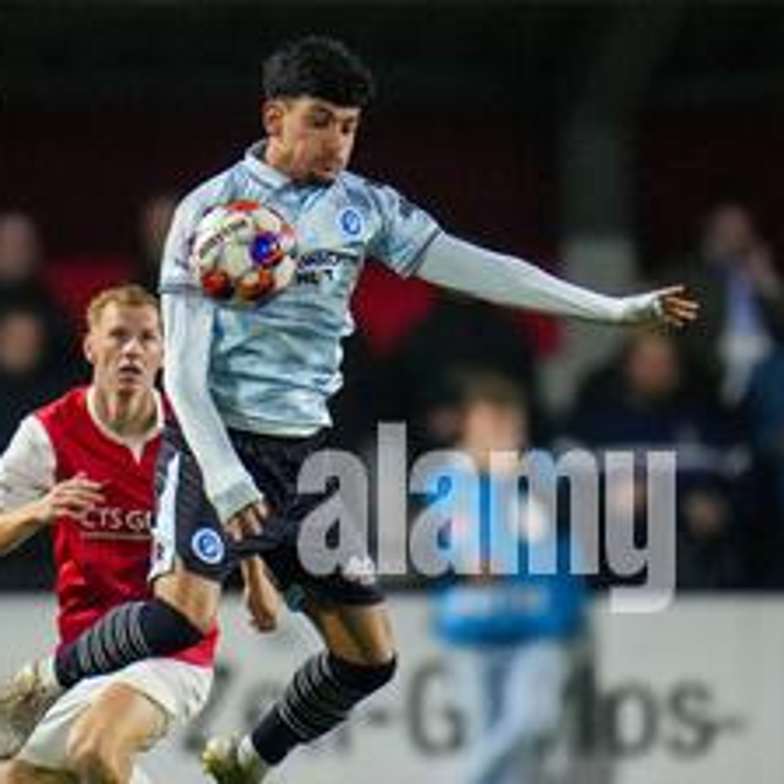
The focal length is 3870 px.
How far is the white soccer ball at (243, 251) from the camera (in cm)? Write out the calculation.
Endpoints: (191, 251), (298, 251)
Actual size ≈ 26.8 cm
Size in pixels = 298 − 191 = 107 px
Distance = focal length × actual size / size in pixels = 3870 × 26.8 / 107 = 969.3 cm
